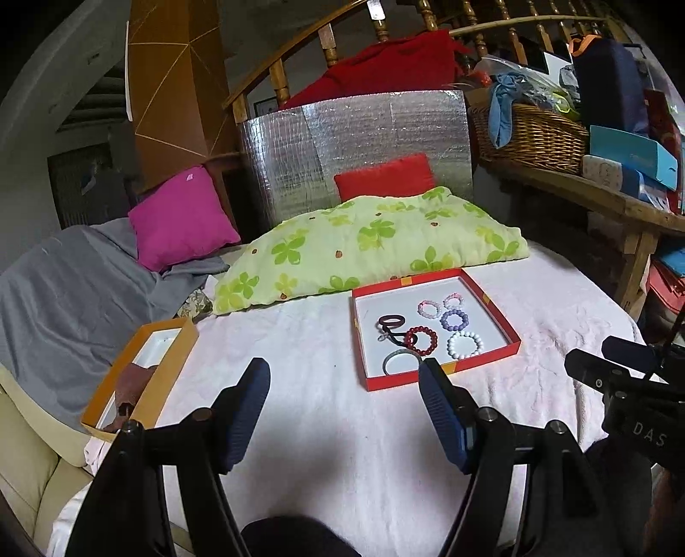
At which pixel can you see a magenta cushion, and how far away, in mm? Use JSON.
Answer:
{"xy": [180, 217], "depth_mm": 773}

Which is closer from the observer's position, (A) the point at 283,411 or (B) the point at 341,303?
(A) the point at 283,411

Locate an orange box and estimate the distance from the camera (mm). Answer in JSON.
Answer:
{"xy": [171, 373], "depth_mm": 470}

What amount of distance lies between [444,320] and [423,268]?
0.629ft

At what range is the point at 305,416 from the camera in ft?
1.196

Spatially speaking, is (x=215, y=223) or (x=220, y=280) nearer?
(x=220, y=280)

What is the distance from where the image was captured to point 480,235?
61.1cm

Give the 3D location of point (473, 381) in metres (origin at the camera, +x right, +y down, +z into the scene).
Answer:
(0.199, 0.133, 0.349)

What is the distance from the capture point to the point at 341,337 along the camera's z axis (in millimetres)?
508

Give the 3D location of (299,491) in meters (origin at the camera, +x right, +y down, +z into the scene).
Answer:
(-0.055, 0.251, 0.263)

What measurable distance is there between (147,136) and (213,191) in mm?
499

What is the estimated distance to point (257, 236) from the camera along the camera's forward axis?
1.198 metres

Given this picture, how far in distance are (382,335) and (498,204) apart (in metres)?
1.054

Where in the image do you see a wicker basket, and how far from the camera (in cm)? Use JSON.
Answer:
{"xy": [531, 137], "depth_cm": 56.0}

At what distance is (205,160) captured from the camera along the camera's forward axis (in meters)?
0.843

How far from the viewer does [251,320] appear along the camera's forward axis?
0.620m

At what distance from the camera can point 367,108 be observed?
2.959ft

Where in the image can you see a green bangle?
(398, 362)

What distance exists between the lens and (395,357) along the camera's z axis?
427 mm

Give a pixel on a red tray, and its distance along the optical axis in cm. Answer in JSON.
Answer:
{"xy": [435, 314], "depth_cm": 48.8}

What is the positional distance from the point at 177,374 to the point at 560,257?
3.569 feet

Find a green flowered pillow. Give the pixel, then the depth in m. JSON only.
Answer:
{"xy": [368, 240], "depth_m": 0.641}
